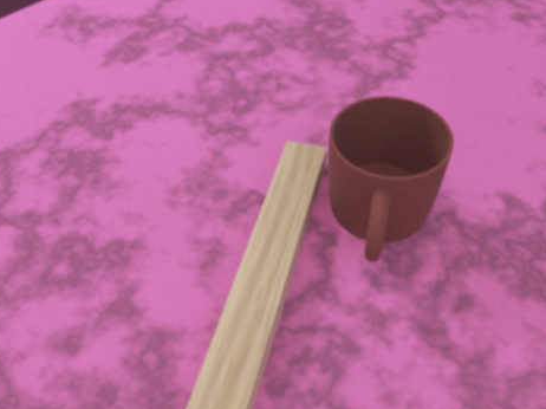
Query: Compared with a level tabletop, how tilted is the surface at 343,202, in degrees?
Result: 86
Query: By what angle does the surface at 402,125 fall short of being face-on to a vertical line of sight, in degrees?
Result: 88
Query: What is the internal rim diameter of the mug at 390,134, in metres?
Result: 0.07
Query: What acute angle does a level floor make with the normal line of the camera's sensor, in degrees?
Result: 49
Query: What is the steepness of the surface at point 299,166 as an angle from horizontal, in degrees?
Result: 0
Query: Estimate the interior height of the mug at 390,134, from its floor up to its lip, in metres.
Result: 0.06
